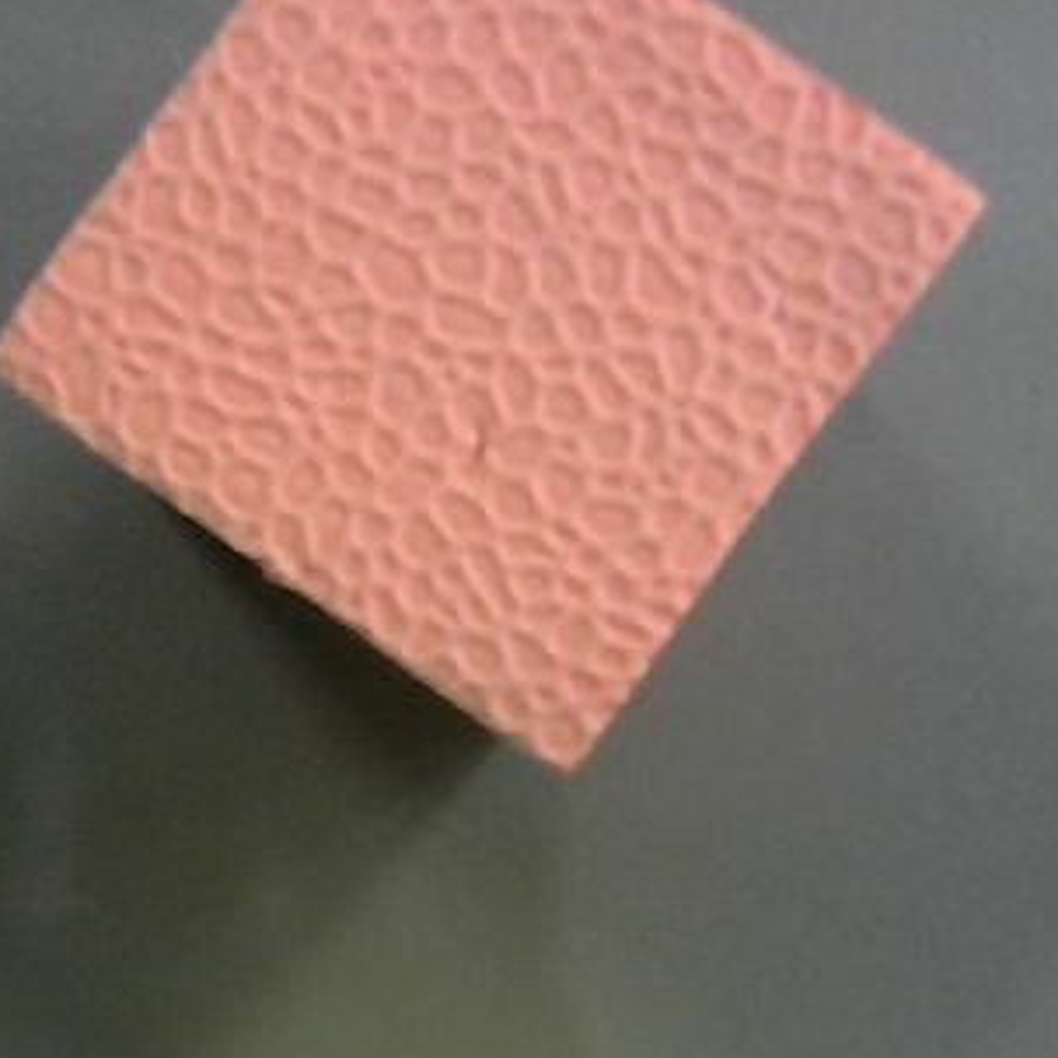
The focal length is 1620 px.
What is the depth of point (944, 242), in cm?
13.2
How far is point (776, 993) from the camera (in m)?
0.199
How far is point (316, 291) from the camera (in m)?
0.133
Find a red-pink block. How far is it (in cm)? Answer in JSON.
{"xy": [490, 263], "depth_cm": 13.2}
